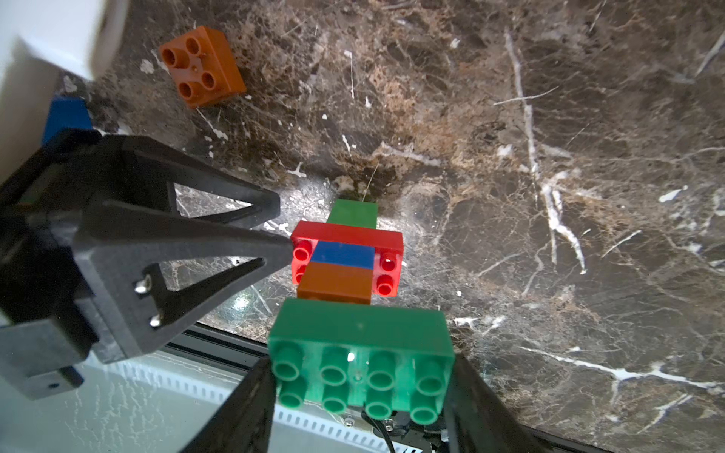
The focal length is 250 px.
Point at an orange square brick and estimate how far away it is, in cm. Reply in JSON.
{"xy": [197, 57], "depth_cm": 14.1}
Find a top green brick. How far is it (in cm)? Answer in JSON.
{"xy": [351, 213], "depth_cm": 17.1}
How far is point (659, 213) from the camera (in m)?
0.173
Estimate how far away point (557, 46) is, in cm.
14.1
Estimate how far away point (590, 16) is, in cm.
13.4
